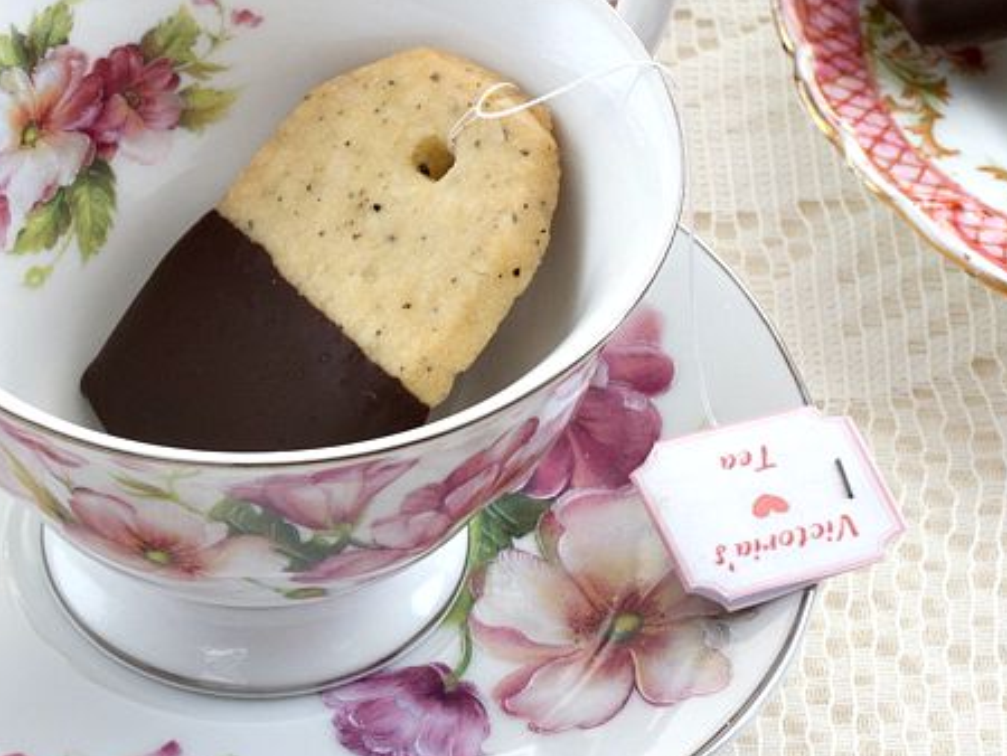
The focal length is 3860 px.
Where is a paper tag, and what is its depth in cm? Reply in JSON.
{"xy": [768, 506], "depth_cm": 43.3}
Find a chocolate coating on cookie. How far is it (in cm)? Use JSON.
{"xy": [238, 356], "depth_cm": 43.9}
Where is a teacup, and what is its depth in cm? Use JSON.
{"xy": [148, 144], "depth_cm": 45.9}
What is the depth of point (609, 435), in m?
0.45
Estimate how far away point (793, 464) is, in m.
0.44
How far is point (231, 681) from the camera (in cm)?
42.5
